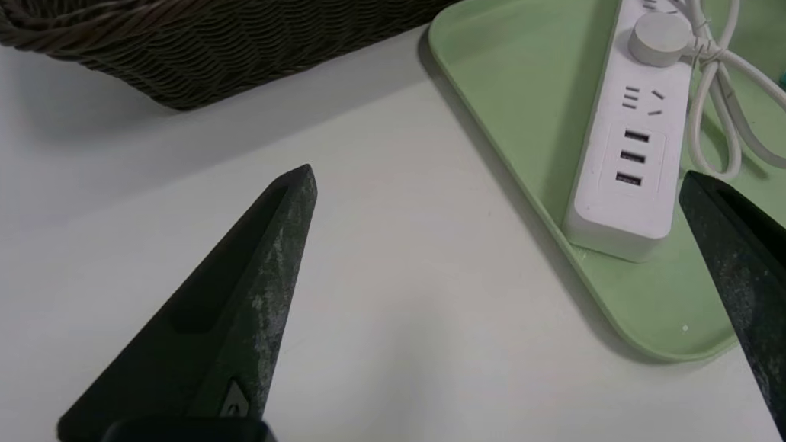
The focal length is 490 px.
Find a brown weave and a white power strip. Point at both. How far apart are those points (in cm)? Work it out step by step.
Brown weave: pixel (200, 8), depth ≈ 22.6 cm
White power strip: pixel (623, 198), depth ≈ 24.1 cm
Gap in the image plane ≈ 21.9 cm
Depth gap = 24.1 - 22.6 = 1.5 cm
Distance = √(gap in the image plane² + depth gap²) = √(21.9² + 1.5²) = 22.0 cm
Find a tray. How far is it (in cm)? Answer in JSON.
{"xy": [518, 40], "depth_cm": 33.8}
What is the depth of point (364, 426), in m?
0.22
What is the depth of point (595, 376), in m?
0.23
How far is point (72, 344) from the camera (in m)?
0.24
